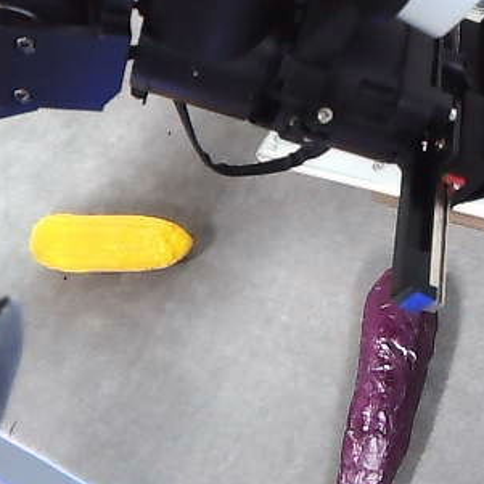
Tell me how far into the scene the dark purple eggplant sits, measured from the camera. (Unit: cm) 38.8
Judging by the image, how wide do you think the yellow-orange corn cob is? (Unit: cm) 4.0
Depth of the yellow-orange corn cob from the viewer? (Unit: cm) 51.0
